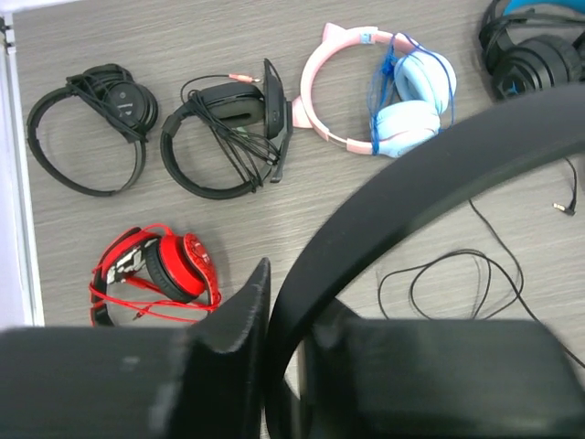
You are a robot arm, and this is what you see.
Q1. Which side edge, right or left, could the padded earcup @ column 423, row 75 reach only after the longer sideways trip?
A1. Left

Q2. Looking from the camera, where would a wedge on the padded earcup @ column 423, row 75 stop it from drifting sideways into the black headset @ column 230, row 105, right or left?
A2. Left

